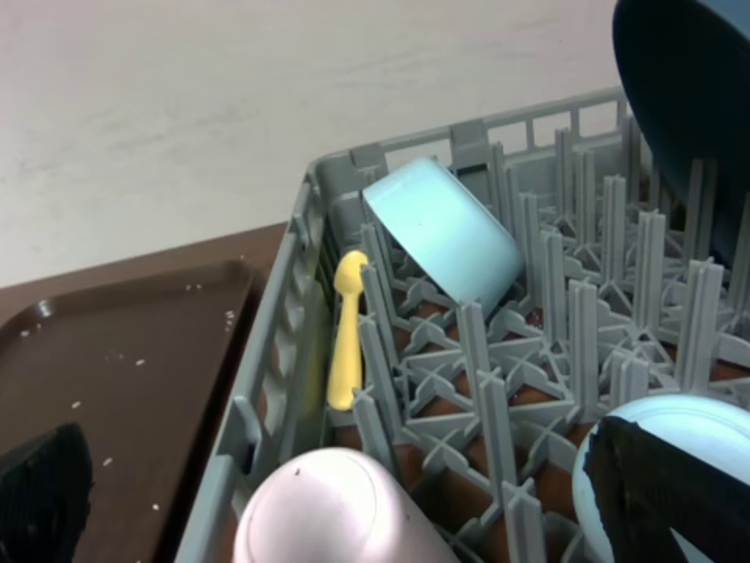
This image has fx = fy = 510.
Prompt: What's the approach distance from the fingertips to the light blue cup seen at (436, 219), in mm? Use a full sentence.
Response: For the fingertips to be even with the light blue cup seen at (436, 219), the arm must advance 218 mm.

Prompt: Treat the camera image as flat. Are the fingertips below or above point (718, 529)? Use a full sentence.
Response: The fingertips appear above point (718, 529) in the camera image.

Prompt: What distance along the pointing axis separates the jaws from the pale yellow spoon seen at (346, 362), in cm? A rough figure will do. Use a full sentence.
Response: For the fingertips to be even with the pale yellow spoon seen at (346, 362), the arm must advance 21 cm.

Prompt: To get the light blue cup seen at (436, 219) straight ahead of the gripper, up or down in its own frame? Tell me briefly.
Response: Move down.

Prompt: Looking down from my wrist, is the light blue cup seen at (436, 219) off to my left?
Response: No.

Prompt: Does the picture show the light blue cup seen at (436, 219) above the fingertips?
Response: Yes.

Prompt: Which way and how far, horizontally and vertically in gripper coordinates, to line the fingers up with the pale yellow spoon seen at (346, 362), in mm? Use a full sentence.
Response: It's 10 mm to the right and 119 mm down in the gripper's frame.

